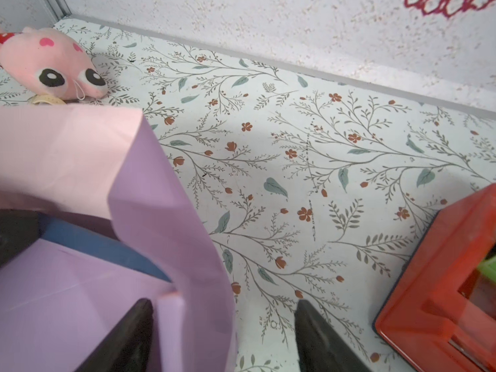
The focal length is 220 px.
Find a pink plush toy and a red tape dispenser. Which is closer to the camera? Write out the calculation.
Pink plush toy: at (43, 59), depth ≈ 29.9 cm
Red tape dispenser: at (460, 311), depth ≈ 16.0 cm
Depths: 16.0 < 29.9
Closer to the camera: red tape dispenser
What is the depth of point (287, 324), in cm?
20.6
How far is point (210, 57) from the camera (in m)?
0.407
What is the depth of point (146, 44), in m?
0.437
